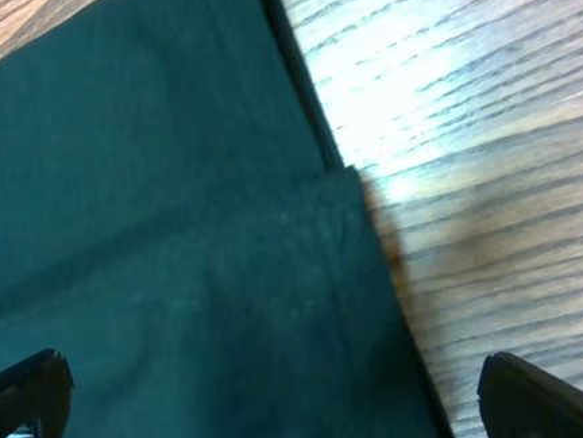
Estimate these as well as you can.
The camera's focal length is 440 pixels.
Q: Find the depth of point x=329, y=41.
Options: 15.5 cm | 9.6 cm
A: 15.5 cm
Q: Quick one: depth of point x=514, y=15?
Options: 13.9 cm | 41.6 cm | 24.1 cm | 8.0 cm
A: 13.9 cm
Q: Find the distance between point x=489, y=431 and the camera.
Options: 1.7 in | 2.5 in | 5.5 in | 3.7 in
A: 3.7 in
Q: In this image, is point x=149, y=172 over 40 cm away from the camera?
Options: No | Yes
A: No
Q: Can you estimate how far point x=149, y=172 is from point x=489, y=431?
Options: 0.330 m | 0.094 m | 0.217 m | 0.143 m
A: 0.143 m
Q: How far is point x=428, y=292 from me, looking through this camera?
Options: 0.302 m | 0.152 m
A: 0.152 m
